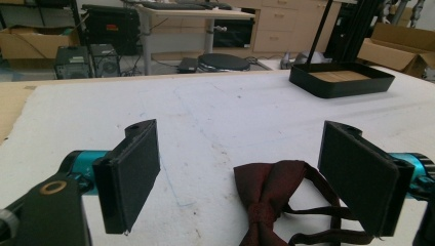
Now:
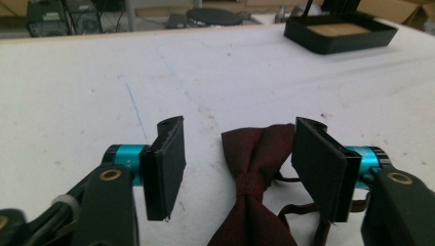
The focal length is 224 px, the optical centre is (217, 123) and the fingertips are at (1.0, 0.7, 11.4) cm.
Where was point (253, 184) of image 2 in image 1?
[264, 213]
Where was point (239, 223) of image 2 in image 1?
out of view
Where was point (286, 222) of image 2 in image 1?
out of view
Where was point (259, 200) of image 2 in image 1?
[270, 227]
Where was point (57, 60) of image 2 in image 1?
[88, 99]
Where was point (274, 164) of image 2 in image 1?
[283, 196]
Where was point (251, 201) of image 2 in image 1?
[263, 228]
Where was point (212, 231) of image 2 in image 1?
out of view
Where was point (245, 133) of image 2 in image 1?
[256, 168]
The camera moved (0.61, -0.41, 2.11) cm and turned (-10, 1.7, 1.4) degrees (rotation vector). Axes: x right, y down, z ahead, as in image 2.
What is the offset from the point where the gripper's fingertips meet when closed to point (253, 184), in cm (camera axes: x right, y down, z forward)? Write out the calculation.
In image 1: (264, 213)
Lens distortion: small
Without the rotation = (264, 213) rotated by (10, -1.7, -1.4) degrees = (256, 169)
Disparity in y = 169 - 184 = -15 px
Pixels from centre = 169 - 123 = 46 px
Depth = (focal length * move down - pixels from centre * move ahead) / disparity = (224 * (-0.41) - 46 * 2.11) / (-15) = (-91.84 - 97.06) / (-15) = -188.9 / (-15) = 12.6 cm
Right of the camera = (x - centre x) * depth / focal length = (253 - 217) * 12.6 / 224 = 2.0 cm
Down from the camera = (y - centre y) * depth / focal length = (184 - 123) * 12.6 / 224 = 3.4 cm
From the fingertips = (right, down, depth) - fingertips = (2.0, 3.4, 12.6) - (1.0, 0.7, 11.4) = (1.0, 2.7, 1.2) cm
Between the fingers? no
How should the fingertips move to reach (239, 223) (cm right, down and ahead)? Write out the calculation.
In image 1: out of view, so can't triangulate
Estimated depth: about 9.7 cm
Right of the camera = (x - centre x) * depth / focal length = (239 - 217) * 9.7 / 224 = 1.0 cm
Down from the camera = (y - centre y) * depth / focal length = (223 - 123) * 9.7 / 224 = 4.3 cm
From the fingertips = (right, down, depth) - fingertips = (1.0, 4.3, 9.7) - (1.0, 0.7, 11.4) = (0.0, 3.6, -1.7) cm
Between the fingers? no
